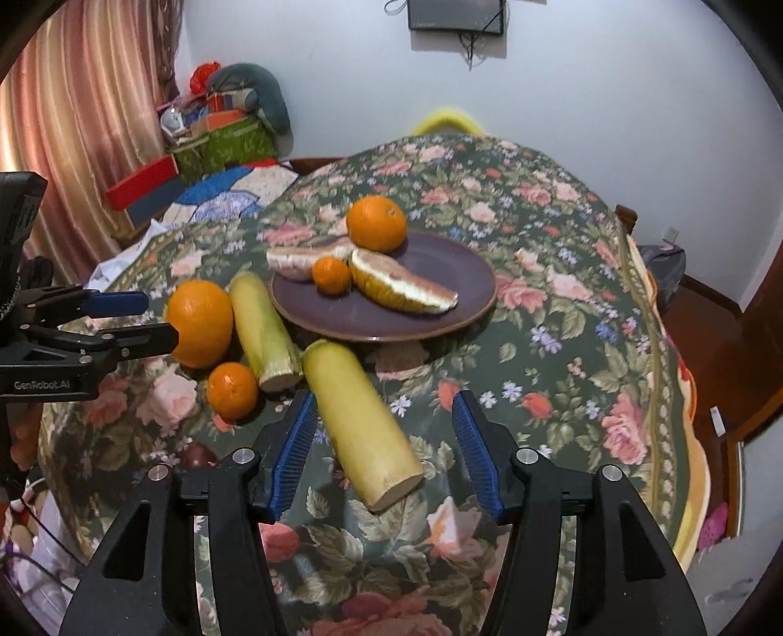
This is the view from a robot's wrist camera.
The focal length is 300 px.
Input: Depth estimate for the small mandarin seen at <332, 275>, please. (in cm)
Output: 23.9 centimetres.
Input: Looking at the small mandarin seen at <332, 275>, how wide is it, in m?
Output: 0.034 metres.
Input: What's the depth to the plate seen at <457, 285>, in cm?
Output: 25.4 centimetres.
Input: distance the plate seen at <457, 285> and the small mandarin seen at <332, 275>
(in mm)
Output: 106 millimetres.
